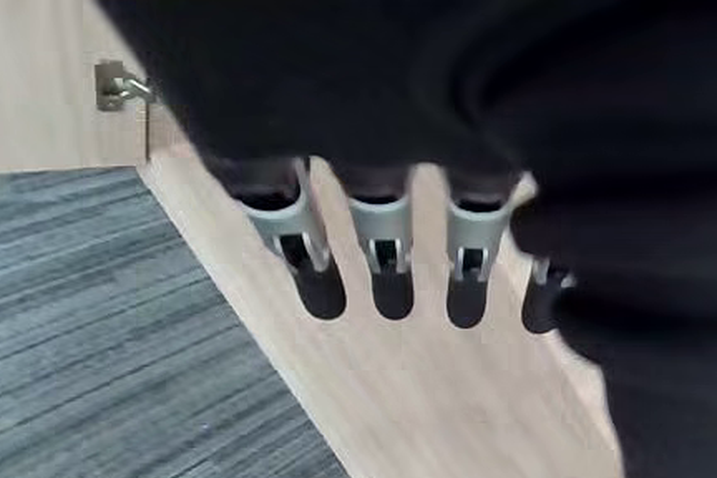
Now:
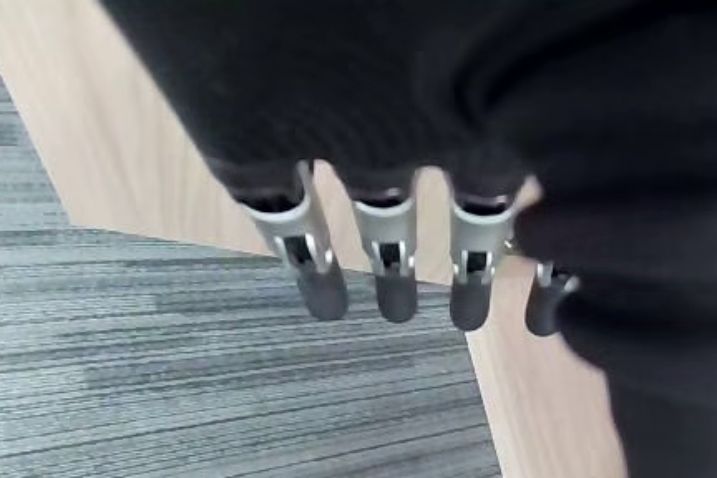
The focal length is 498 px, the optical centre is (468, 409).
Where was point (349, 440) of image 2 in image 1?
[59, 390]
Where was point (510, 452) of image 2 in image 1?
[272, 345]
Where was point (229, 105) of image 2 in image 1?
on the gripper
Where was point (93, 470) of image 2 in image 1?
out of view
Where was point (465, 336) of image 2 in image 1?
[177, 228]
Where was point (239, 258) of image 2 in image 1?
out of view
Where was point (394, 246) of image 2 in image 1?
on the gripper
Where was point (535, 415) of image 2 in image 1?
[282, 296]
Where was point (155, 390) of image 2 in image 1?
out of view
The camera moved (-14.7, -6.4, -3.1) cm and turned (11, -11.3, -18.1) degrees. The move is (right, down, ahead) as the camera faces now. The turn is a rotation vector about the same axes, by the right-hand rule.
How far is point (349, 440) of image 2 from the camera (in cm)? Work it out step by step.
Same point in image 1: (59, 390)
Lens distortion: small
Without the rotation = (59, 390) rotated by (-11, 11.3, 18.1) degrees = (212, 385)
Disparity in x = 212 - 349 = -137 px
Pixels from centre = 212 - 468 = -256 px
Depth = (focal length × move right - pixels from centre × move ahead) / disparity = (498 × (-14.7) - (-256) × (-3.1)) / (-137) = (-7320.6 - 793.6) / (-137) = -8114.2 / (-137) = 59.2 cm
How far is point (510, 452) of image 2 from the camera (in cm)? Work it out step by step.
Same point in image 1: (272, 345)
Lens distortion: small
Without the rotation = (272, 345) rotated by (-11, 11.3, 18.1) degrees = (392, 401)
Disparity in x = 392 - 510 = -118 px
Pixels from centre = 392 - 468 = -76 px
Depth = (focal length × move right - pixels from centre × move ahead) / disparity = (498 × (-14.7) - (-76) × (-3.1)) / (-118) = (-7320.6 - 235.6) / (-118) = -7556.2 / (-118) = 64.0 cm
